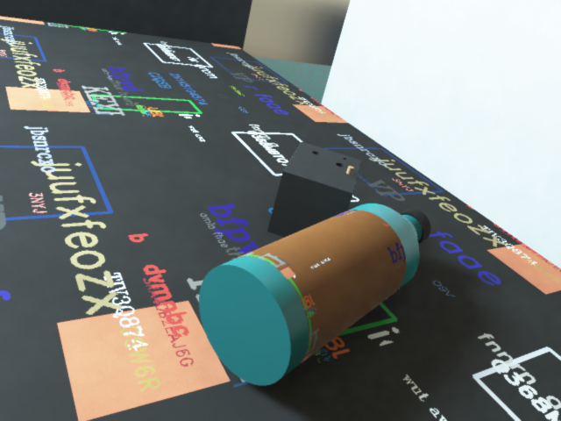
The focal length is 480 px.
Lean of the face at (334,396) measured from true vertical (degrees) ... 90
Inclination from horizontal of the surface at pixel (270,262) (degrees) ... 6
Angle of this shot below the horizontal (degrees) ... 28
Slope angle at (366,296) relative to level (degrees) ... 73
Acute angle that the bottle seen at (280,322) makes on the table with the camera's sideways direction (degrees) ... 49
